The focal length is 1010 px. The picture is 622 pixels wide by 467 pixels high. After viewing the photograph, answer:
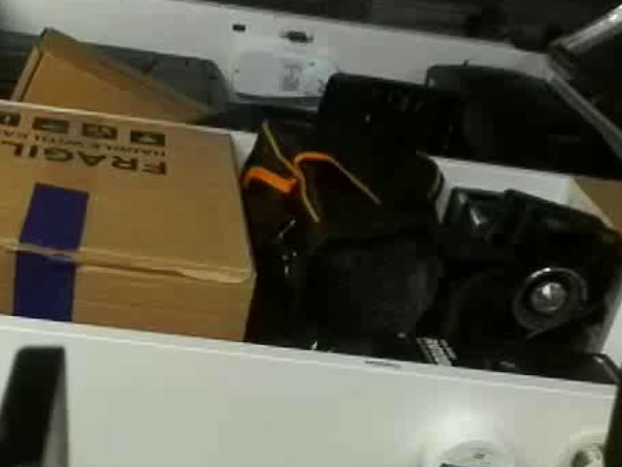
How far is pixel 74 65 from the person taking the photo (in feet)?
4.10

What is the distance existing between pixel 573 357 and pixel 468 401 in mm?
215

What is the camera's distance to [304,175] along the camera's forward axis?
103.6 cm

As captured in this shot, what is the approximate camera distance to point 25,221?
84.3 centimetres

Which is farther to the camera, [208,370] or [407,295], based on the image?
[407,295]

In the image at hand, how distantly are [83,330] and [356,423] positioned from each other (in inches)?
8.74

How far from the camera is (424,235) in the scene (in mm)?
941

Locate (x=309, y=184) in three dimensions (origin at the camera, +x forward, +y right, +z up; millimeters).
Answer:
(1023, -3, 48)

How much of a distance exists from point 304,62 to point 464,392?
0.83 meters

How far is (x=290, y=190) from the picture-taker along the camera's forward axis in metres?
1.03

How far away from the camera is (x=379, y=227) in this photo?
3.033 feet

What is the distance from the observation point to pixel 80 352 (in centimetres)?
72.1

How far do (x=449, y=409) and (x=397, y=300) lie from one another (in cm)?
17.3

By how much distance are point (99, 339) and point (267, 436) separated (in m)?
0.15

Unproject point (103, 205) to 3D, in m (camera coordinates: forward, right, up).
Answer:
(0.908, -0.189, 0.026)

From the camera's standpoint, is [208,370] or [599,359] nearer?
[208,370]

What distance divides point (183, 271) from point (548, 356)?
352 mm

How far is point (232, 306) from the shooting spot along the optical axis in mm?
844

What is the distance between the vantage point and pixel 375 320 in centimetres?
94.4

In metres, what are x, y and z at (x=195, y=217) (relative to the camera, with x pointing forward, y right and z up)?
(0.930, -0.107, 0.015)
